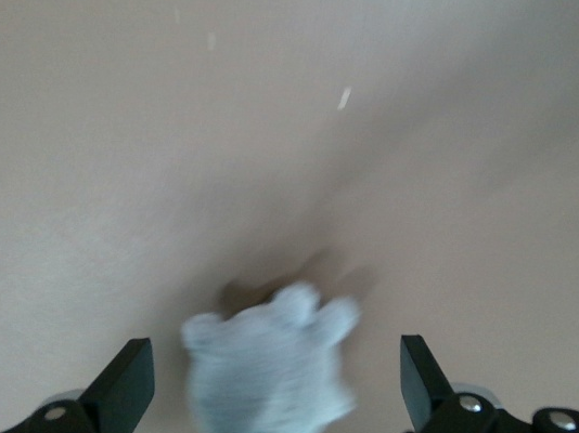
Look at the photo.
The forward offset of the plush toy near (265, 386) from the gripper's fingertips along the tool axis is 6.1 centimeters.
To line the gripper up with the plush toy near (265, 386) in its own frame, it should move 1.1 centimeters left and 5.6 centimeters down.
